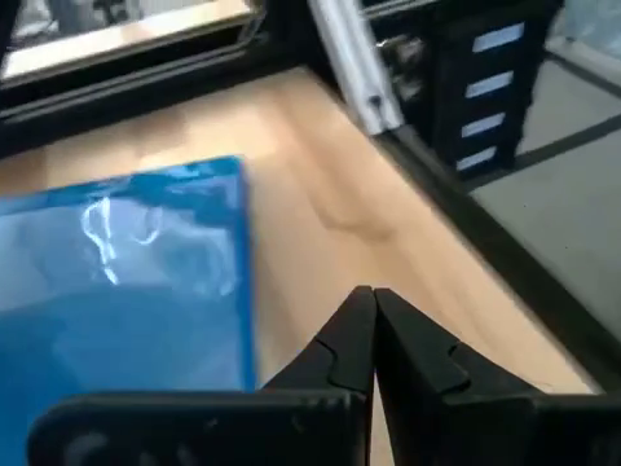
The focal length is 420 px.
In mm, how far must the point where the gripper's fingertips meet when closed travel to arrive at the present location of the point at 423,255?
63

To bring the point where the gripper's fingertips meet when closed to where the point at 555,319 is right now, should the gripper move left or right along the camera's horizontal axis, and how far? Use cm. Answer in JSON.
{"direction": "right", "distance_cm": 6.6}

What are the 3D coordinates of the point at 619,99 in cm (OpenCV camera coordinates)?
(113.3, -49.3, 145.1)

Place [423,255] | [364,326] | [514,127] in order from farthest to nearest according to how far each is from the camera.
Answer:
[514,127], [423,255], [364,326]

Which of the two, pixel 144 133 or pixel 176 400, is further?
pixel 144 133

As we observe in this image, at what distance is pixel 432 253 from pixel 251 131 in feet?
0.424

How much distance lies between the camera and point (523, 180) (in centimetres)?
124.1

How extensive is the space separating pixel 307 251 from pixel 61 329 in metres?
0.096

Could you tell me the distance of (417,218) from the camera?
0.177 m

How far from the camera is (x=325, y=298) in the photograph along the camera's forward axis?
158 millimetres

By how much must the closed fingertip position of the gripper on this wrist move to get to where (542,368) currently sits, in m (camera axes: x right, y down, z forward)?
(0.055, 0.022, 0.018)

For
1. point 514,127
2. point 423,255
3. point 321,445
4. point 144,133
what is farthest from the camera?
point 514,127

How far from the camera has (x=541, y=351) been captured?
0.426 feet

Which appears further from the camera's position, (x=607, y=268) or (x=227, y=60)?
(x=607, y=268)

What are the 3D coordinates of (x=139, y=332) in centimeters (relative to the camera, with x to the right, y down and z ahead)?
(-6.2, 3.6, 15.5)

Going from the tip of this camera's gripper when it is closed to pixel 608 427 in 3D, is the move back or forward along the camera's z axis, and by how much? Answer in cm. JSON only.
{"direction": "back", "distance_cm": 7.5}

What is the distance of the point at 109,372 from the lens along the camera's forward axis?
14.6cm

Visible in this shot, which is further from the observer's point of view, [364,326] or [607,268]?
[607,268]

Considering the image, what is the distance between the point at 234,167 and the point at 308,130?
0.052m

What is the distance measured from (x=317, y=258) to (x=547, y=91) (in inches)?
68.29

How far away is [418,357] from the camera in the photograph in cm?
6.7

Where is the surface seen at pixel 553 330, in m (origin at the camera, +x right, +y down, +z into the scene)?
(0.081, 0.033, 0.134)

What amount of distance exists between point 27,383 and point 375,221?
140mm

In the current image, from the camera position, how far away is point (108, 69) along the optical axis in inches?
11.07

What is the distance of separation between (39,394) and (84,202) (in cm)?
9.3

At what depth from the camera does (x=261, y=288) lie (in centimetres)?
16.6

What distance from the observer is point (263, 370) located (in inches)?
5.58
